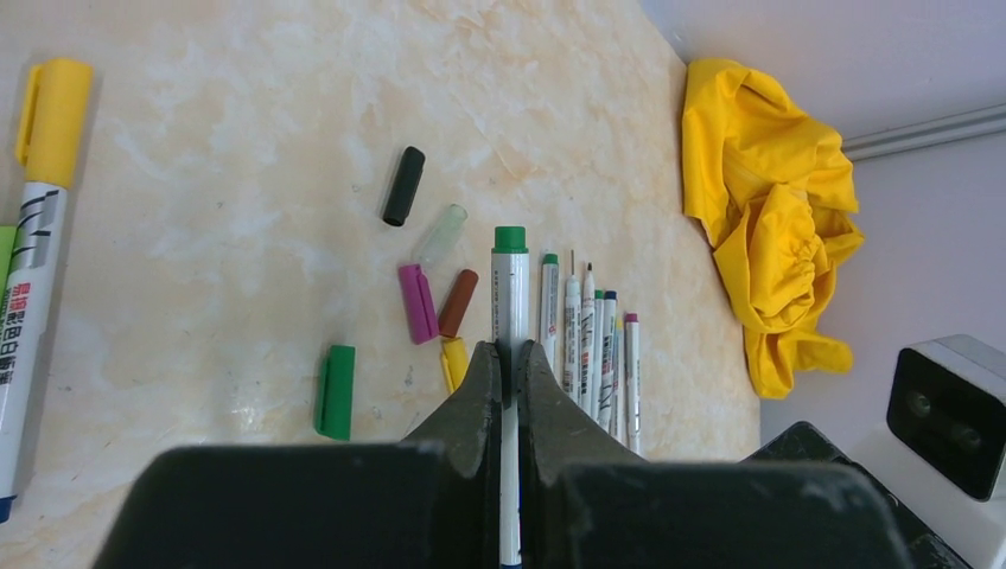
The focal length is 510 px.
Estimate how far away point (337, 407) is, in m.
0.222
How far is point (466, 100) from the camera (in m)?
0.313
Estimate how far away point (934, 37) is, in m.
0.531
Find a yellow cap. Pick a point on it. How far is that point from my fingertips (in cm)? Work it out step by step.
Where the fingertips would meet: pixel (511, 351), depth ≈ 14.9 cm
Yellow cap: pixel (53, 112), depth ≈ 15.8 cm
Ahead = object depth - fingertip depth = 15.8 - 14.9 = 0.9 cm
Right of the fingertips ≈ -14.3 cm
Down from the fingertips ≈ -7.3 cm
Total distance = √(ahead² + right² + down²) = √(0.9² + (-14.3)² + (-7.3)²) = 16.1 cm
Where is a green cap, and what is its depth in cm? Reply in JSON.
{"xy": [511, 243], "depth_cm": 14.6}
